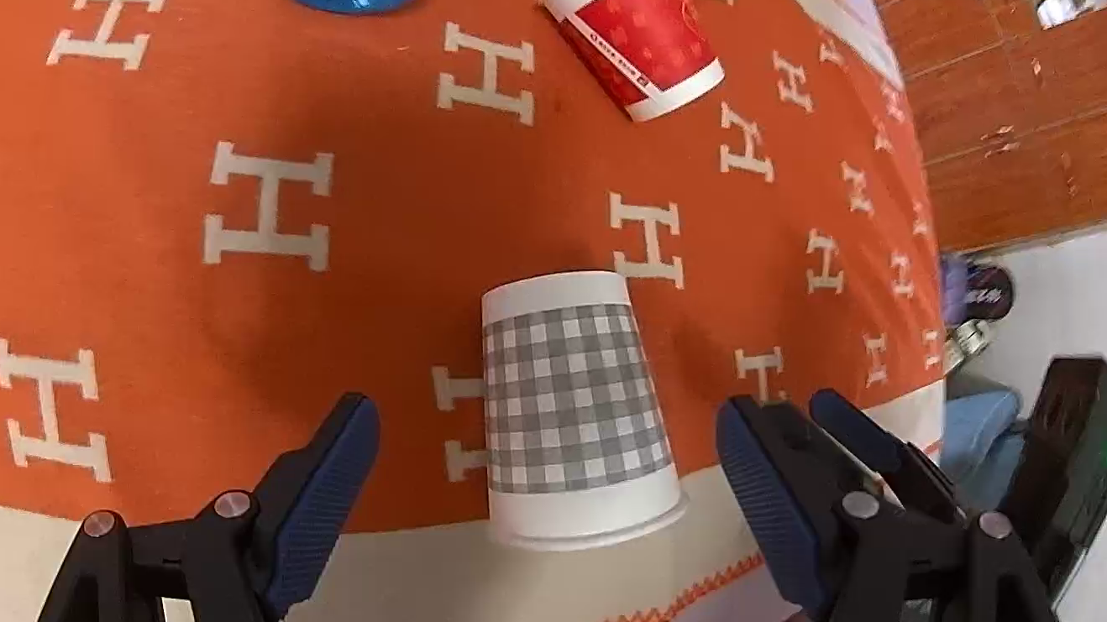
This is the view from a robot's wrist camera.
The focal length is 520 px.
<question>Checking: how far is the orange table cloth from my camera right now? Give it in centimetres.</question>
<answer>19.4</answer>
<question>Would the grey-checked paper cup make it through a 4 cm-wide passage? Write 1 for yes and 0 for no.</question>
<answer>0</answer>
<question>How far is the grey-checked paper cup at (575,411) away from the orange table cloth at (363,98)? Give it in centimetres.</question>
<answer>14.6</answer>
